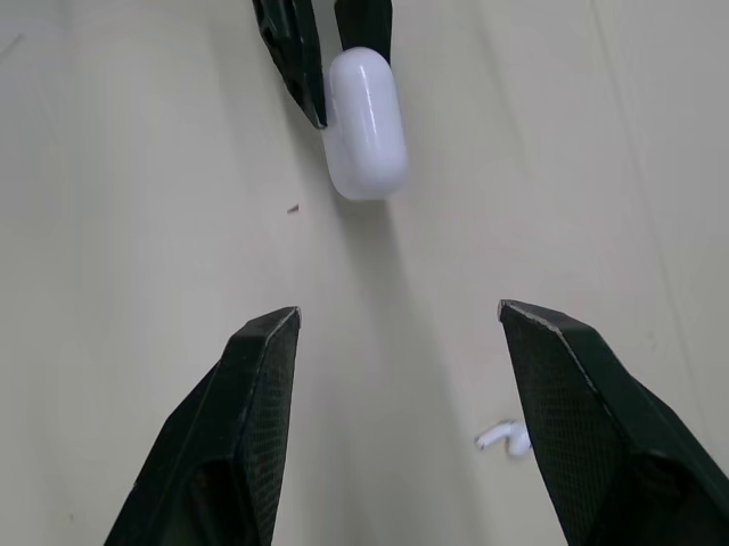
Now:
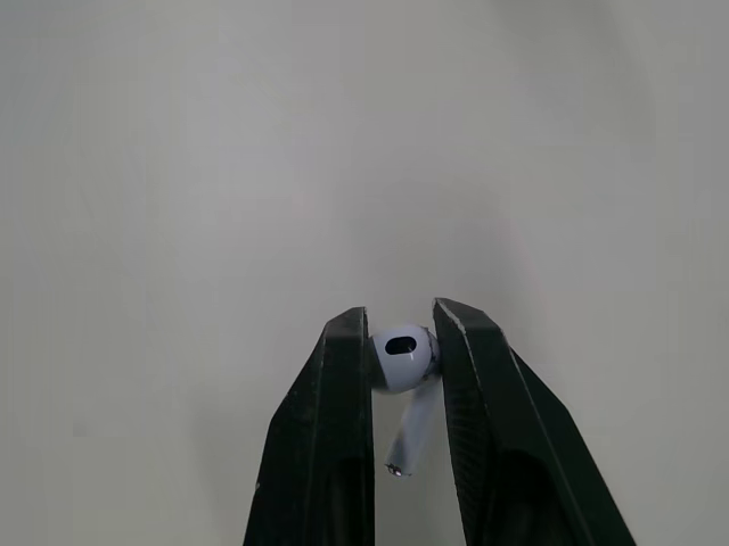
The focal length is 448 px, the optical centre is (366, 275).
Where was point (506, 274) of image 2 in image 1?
[405, 442]
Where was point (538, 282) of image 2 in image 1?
[424, 446]
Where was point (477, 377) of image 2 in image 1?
on the gripper
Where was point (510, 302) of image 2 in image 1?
[407, 460]
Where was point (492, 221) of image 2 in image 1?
[397, 408]
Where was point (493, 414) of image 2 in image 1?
on the gripper
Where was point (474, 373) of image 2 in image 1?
on the gripper
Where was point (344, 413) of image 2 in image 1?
on the gripper
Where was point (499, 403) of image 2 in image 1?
on the gripper
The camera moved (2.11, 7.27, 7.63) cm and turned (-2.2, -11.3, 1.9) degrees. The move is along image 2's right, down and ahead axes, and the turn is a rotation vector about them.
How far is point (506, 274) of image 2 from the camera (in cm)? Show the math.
In image 1: (405, 442)
Lens distortion: small
Corrected for the turn = (405, 442) rotated by (2.2, 11.3, -1.9) degrees = (501, 426)
Shift in y = 426 - 274 = 152 px
Pixels from centre = 426 - 275 = 151 px
Depth = (focal length * move down - pixels from centre * move ahead) / shift = (448 * 7.27 - 151 * 7.63) / 152 = (3256.96 - 1152.13) / 152 = 2104.83 / 152 = 13.8 cm
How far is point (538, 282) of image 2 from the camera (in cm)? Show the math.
In image 1: (424, 446)
Lens distortion: small
Corrected for the turn = (424, 446) rotated by (2.2, 11.3, -1.9) degrees = (522, 431)
Shift in y = 431 - 282 = 149 px
Pixels from centre = 431 - 275 = 156 px
Depth = (focal length * move down - pixels from centre * move ahead) / shift = (448 * 7.27 - 156 * 7.63) / 149 = (3256.96 - 1190.28) / 149 = 2066.68 / 149 = 13.9 cm
